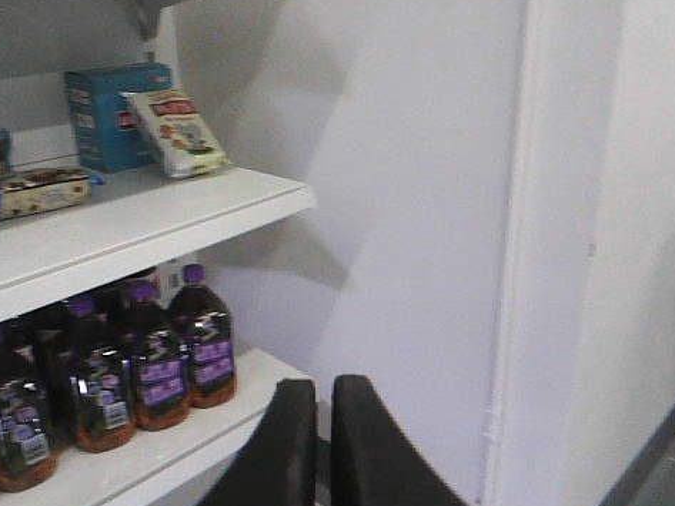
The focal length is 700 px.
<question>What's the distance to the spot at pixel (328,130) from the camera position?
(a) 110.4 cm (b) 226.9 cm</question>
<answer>a</answer>
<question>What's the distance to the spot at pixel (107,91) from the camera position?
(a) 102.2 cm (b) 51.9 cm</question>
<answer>a</answer>
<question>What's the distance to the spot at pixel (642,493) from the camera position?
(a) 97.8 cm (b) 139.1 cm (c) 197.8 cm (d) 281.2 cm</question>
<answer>b</answer>
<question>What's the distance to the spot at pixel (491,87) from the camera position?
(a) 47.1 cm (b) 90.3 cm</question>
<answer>b</answer>
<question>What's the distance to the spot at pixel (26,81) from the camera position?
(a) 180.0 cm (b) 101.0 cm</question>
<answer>b</answer>
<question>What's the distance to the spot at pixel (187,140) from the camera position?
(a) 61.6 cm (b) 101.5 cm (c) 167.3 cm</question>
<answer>b</answer>
